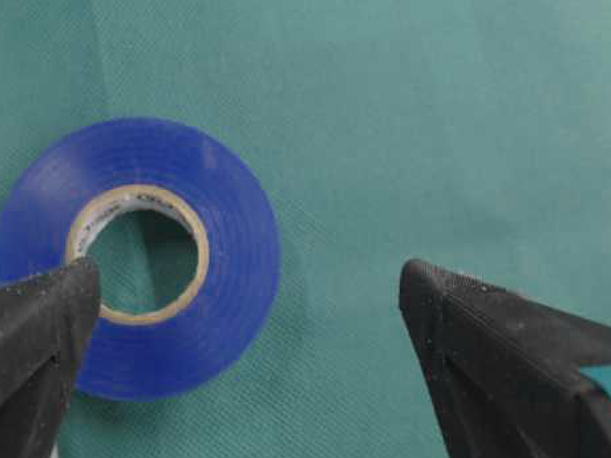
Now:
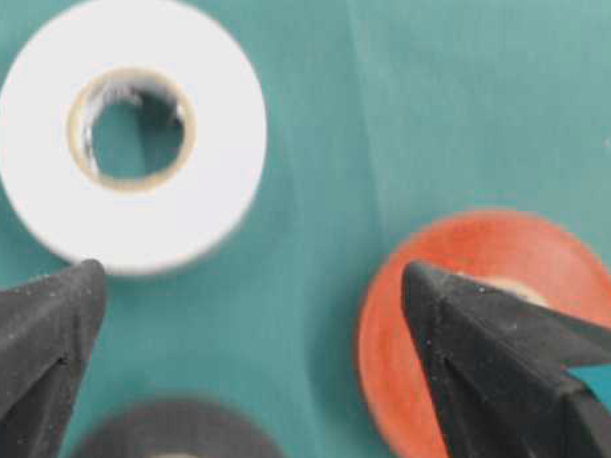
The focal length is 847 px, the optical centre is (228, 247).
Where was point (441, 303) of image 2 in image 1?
on the gripper
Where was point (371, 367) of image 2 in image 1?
out of view
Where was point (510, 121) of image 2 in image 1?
[323, 449]
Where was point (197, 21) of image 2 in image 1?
out of view
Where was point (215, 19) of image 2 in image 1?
out of view
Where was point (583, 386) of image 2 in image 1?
on the gripper
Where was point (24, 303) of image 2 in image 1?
on the gripper
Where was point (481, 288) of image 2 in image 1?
on the gripper
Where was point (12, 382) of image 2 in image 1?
on the gripper
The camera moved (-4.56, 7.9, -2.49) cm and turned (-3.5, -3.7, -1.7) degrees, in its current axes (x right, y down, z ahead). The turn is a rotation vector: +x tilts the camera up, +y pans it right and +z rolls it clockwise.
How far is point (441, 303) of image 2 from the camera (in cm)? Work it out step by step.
In image 1: it moves with the camera, so can't triangulate
Estimated depth ≈ 13.6 cm
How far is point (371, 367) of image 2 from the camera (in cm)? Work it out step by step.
In image 1: out of view, so can't triangulate
Estimated depth ≈ 22.8 cm
